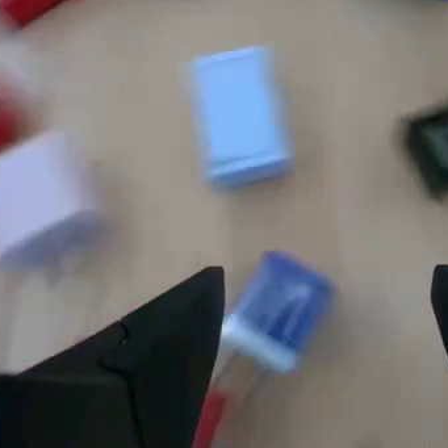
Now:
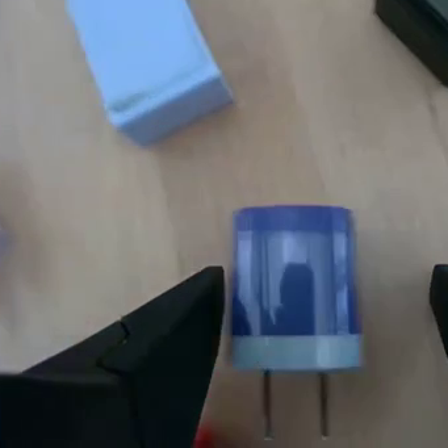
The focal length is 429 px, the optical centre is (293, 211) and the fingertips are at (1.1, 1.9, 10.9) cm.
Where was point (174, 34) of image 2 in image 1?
[264, 124]
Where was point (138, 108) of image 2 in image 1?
[230, 167]
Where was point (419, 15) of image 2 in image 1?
[425, 151]
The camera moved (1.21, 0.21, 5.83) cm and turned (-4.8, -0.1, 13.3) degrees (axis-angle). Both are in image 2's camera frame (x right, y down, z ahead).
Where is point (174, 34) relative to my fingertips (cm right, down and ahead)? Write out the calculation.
Same point in image 1: (264, 124)
Lens distortion: small
With the camera's turn undone = (264, 124) rotated by (4.8, 0.1, -13.3) degrees = (240, 95)
Disparity in x = 240 − 174 = 66 px
Pixels from centre = 240 − 293 = -53 px
Depth = (focal length × move right − pixels from centre × move ahead) / disparity = (429 × 1.21 − (-53) × 5.83) / 66 = (519.09 − (-308.99)) / 66 = 828.08 / 66 = 12.5 cm
Right of the camera = (x − centre x) × depth / focal length = (174 − 293) × 12.5 / 429 = -3.5 cm
Down from the camera = (y − centre y) × depth / focal length = (34 − 211) × 12.5 / 429 = -5.2 cm
Offset = (right, down, depth) − fingertips = (-3.5, -5.2, 12.5) − (1.1, 1.9, 10.9) = (-4.6, -7.1, 1.6) cm
Would the fingertips close on that exact spot? no
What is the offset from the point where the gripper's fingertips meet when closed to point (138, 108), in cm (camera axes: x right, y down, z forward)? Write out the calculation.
Same point in image 1: (230, 167)
Lens distortion: small
With the camera's turn undone = (230, 167) rotated by (4.8, 0.1, -13.3) degrees = (217, 146)
Disparity in x = 217 − 138 = 79 px
Pixels from centre = 217 − 293 = -76 px
Depth = (focal length × move right − pixels from centre × move ahead) / disparity = (429 × 1.21 − (-76) × 5.83) / 79 = (519.09 − (-443.08)) / 79 = 962.17 / 79 = 12.2 cm
Right of the camera = (x − centre x) × depth / focal length = (138 − 293) × 12.2 / 429 = -4.4 cm
Down from the camera = (y − centre y) × depth / focal length = (108 − 211) × 12.2 / 429 = -2.9 cm
Offset = (right, down, depth) − fingertips = (-4.4, -2.9, 12.2) − (1.1, 1.9, 10.9) = (-5.5, -4.8, 1.3) cm
Would the fingertips close on that exact spot? no
